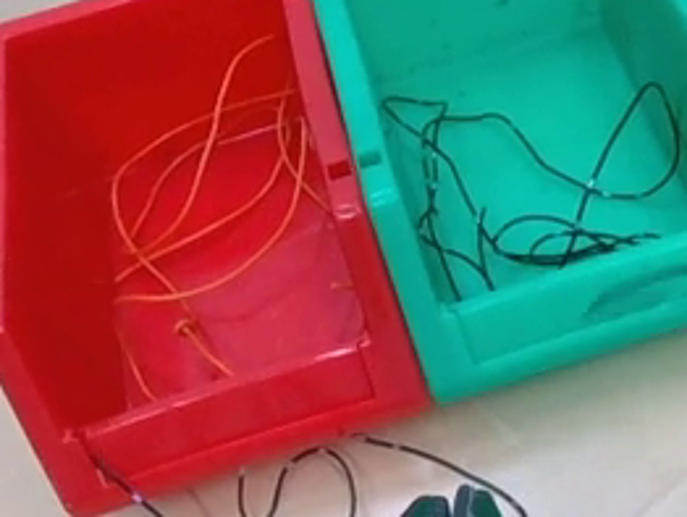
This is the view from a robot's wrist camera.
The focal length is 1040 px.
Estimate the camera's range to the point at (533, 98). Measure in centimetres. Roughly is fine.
roughly 42 cm

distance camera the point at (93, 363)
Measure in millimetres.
roughly 369 mm

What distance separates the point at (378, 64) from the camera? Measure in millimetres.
roughly 437 mm

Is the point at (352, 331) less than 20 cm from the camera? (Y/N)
N

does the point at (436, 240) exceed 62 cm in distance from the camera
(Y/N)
N

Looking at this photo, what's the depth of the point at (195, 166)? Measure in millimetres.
roughly 446 mm

